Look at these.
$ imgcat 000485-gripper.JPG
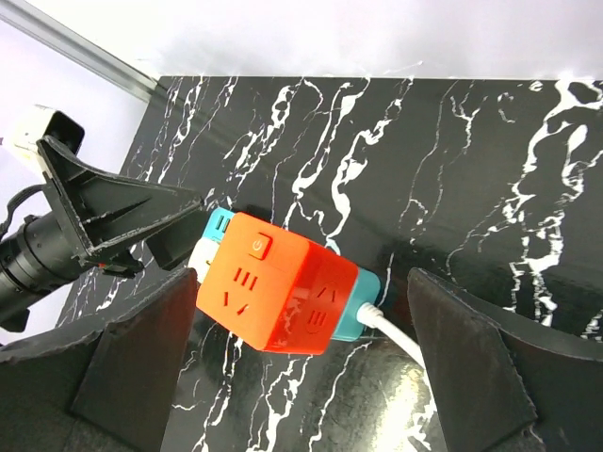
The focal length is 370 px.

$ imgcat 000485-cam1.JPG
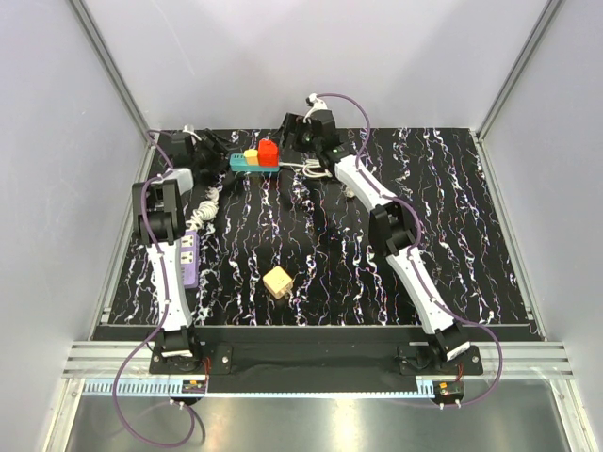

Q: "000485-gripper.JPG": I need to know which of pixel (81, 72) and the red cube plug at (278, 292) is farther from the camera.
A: The farther one is pixel (81, 72).
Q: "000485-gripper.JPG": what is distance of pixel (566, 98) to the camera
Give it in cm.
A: Roughly 21.0 cm.
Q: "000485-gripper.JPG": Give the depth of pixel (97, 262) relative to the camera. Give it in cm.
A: 24.8 cm or so.
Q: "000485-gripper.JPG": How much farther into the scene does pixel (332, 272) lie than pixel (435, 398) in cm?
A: Something like 7.7 cm.
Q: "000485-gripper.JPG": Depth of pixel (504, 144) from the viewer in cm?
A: 22.3 cm.
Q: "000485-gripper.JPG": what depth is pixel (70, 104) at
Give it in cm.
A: Maybe 49.9 cm.
